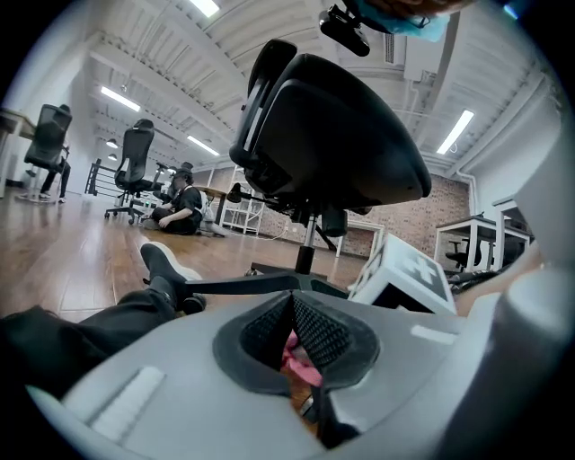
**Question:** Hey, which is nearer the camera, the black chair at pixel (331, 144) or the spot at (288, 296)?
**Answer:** spot at (288, 296)

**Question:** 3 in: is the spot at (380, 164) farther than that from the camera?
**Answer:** Yep.

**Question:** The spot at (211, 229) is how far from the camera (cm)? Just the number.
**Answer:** 180.3

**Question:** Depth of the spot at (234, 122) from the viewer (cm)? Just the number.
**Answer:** 301.5

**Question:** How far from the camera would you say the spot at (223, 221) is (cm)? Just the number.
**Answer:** 386.5

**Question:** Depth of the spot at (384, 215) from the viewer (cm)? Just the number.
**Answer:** 265.8

